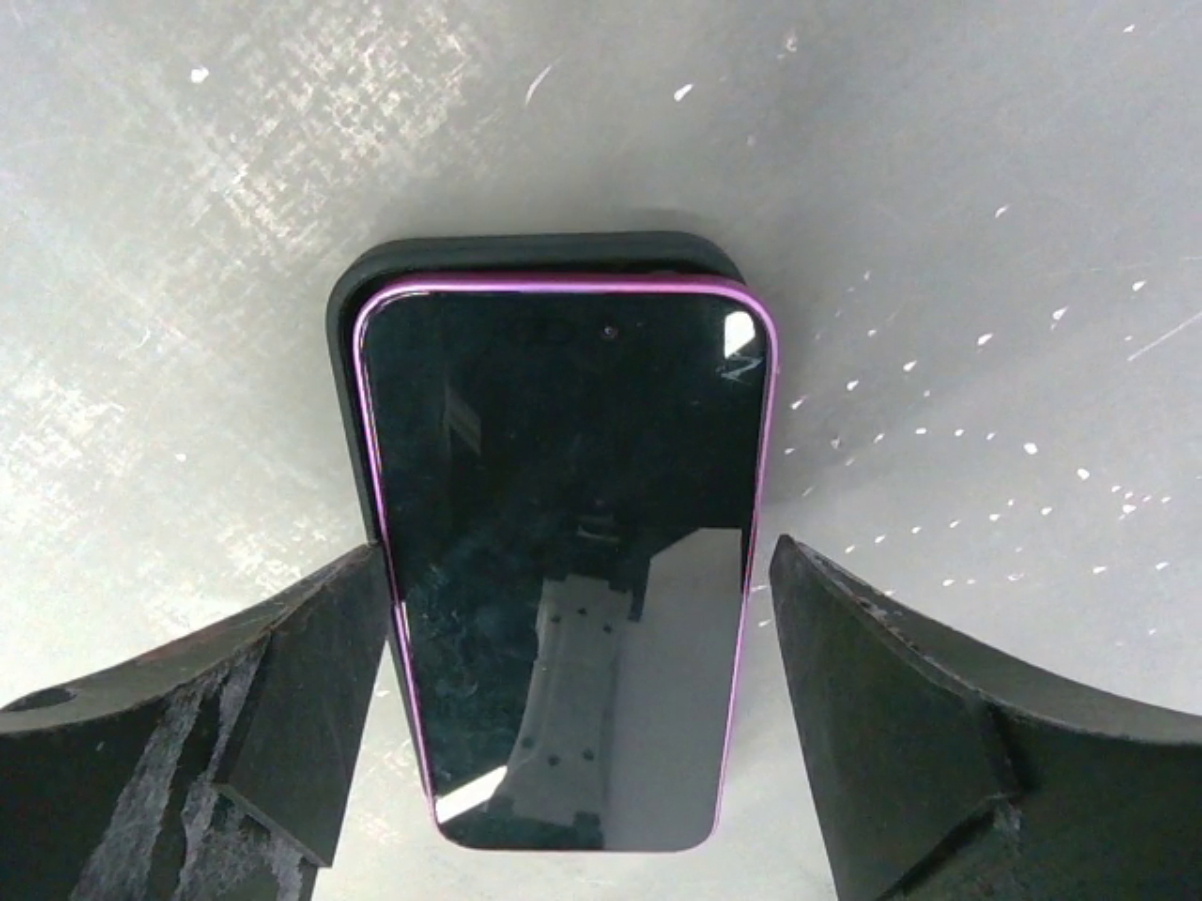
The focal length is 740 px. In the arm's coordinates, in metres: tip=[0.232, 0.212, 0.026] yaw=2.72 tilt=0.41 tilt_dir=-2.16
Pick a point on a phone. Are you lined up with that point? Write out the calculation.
Phone: pixel (560, 430)
Going straight down, the gripper lands at: (582, 556)
Gap right in the image ≈ -0.004 m
Gap up in the image ≈ 0.030 m
Image right, in the arm's axes = (cos(yaw), sin(yaw)) = (cos(2.72), sin(2.72)) = (-0.912, 0.409)
Image up, in the arm's axes = (-sin(yaw), cos(yaw)) = (-0.409, -0.912)
Move = gap right × image right + gap up × image up = -0.004 × (-0.912, 0.409) + 0.030 × (-0.409, -0.912) = (-0.009, -0.029) m
New position = tip + move = (0.232, 0.212) + (-0.009, -0.029) = (0.223, 0.183) m
Distance to move = √((-0.009)² + (-0.029)²) = 0.030 m
Lined up (within 0.02 m)? 0.030 ≥ 0.02, so no
